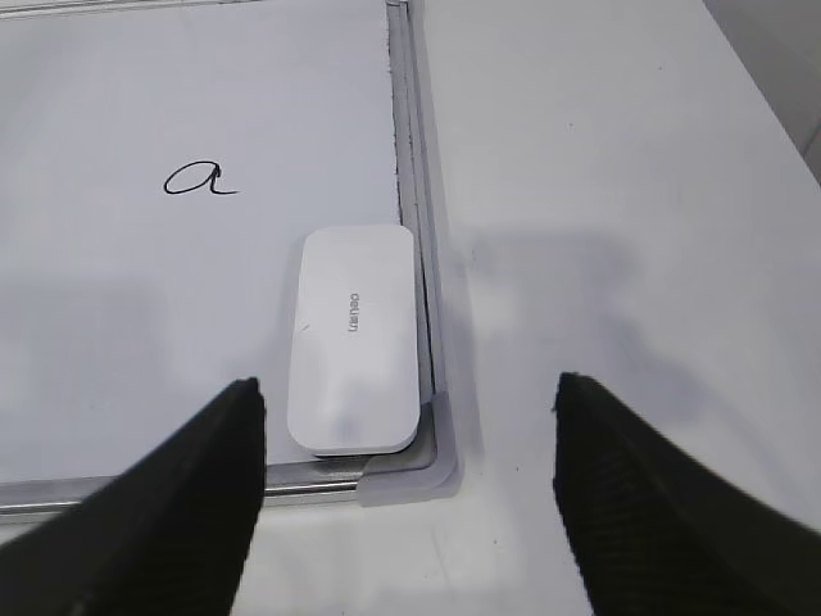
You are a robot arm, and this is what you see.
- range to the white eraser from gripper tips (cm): 19.5
